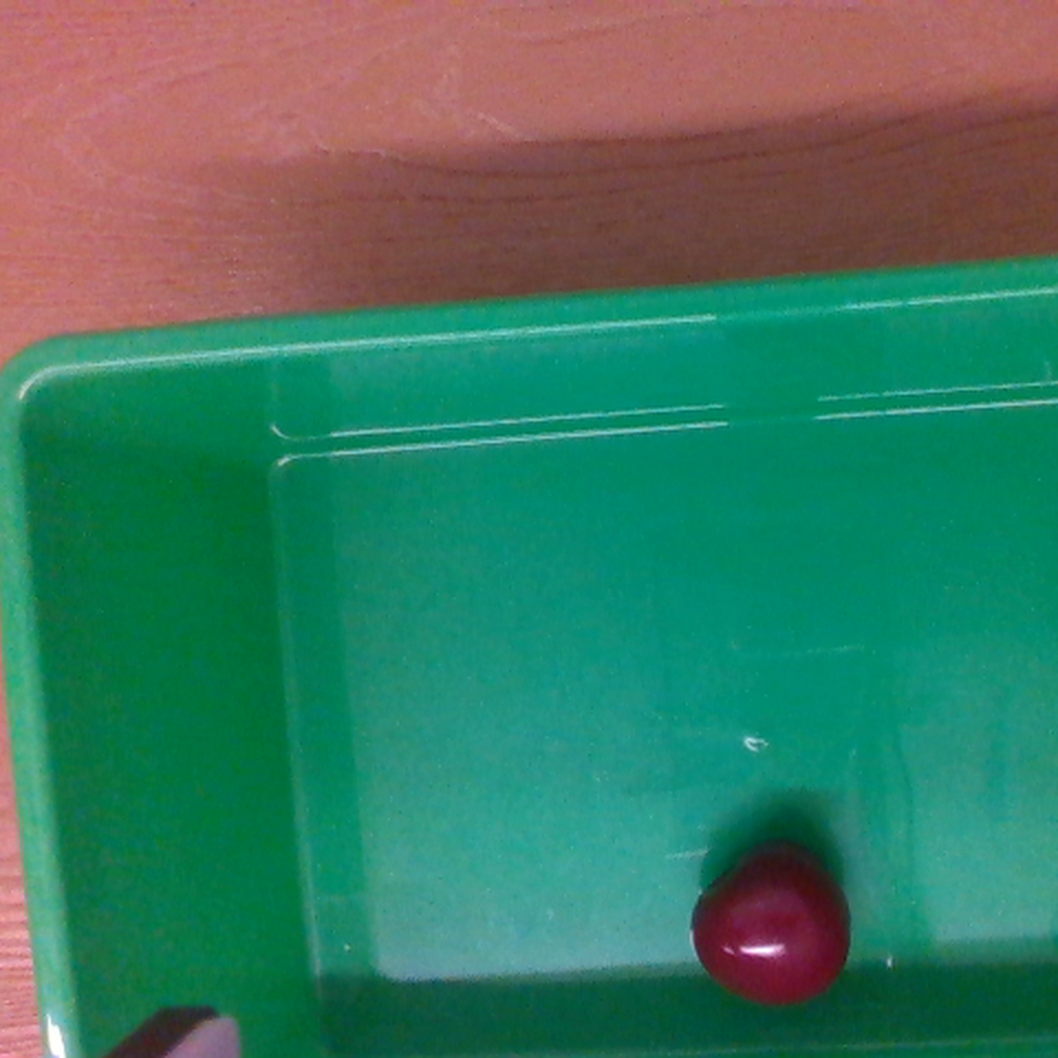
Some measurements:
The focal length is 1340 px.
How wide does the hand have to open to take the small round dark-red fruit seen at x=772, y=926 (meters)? 0.054 m
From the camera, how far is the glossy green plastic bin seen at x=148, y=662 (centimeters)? 41.0 cm
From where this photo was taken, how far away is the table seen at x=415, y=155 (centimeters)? 47.8 cm
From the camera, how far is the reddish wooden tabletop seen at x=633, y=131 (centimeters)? 47.2 cm
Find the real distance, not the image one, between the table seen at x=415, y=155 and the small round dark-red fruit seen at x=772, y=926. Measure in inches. 11.5 in
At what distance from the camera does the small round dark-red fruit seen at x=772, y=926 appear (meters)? 0.443 m
